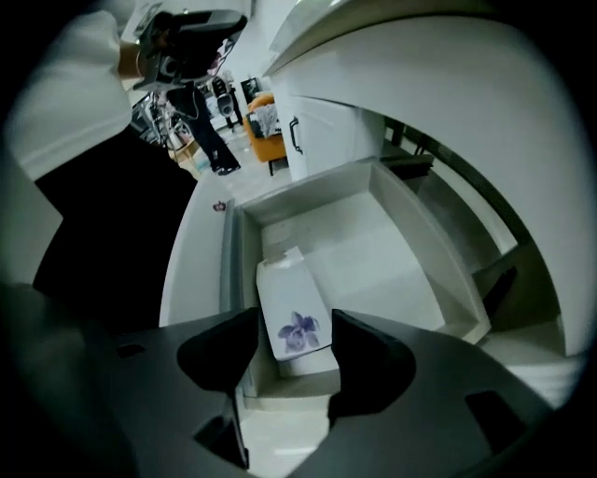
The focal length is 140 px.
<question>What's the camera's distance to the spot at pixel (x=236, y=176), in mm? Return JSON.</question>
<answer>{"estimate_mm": 1333}</answer>
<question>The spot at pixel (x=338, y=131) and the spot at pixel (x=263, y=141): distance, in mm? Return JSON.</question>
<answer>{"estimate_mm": 915}</answer>
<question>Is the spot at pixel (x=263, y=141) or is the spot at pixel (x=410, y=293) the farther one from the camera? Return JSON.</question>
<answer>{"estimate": "spot at pixel (x=263, y=141)"}</answer>
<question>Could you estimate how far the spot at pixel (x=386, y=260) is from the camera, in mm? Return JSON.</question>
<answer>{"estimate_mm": 156}</answer>
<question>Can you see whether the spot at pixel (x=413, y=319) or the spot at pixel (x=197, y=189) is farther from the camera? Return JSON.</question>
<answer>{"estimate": "spot at pixel (x=197, y=189)"}</answer>
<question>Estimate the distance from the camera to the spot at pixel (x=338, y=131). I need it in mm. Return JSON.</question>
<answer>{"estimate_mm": 184}</answer>
